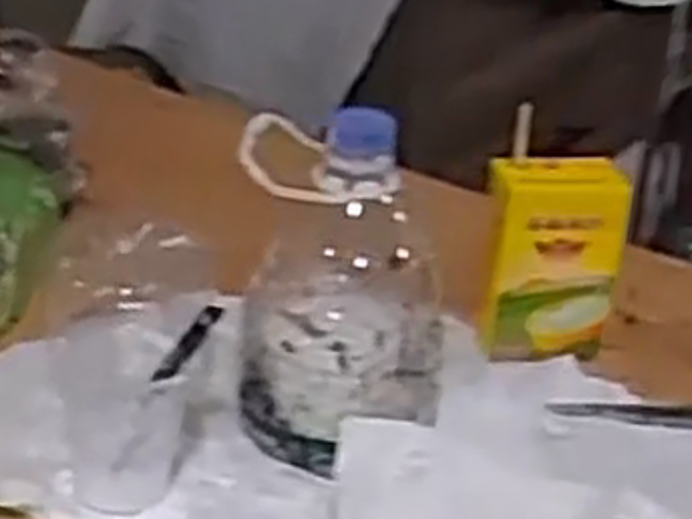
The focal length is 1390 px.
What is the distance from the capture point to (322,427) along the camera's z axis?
26.05 inches

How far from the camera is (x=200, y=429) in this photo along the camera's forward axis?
690mm

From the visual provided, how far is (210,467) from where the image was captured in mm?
678

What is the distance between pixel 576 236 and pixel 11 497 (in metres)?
0.318

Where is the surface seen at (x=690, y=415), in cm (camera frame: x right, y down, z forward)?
(16.9, 7.7, 73.2)

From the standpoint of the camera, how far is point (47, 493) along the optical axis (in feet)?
2.093

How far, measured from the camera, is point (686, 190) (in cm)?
223.8

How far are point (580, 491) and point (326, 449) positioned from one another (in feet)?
0.386

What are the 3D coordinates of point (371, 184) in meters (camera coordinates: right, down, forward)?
(0.011, -0.034, 0.640)

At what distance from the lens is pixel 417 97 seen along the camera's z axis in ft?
4.686

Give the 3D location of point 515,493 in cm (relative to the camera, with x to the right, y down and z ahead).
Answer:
(6.9, 9.8, 60.5)

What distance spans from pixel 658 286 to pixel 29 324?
1.205ft

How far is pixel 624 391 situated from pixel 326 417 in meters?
0.177

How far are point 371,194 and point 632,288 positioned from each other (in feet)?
0.835

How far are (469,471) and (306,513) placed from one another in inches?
3.33

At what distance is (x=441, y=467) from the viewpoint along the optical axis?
611 millimetres

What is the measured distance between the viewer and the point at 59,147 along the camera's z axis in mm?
859

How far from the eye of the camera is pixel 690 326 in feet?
2.681
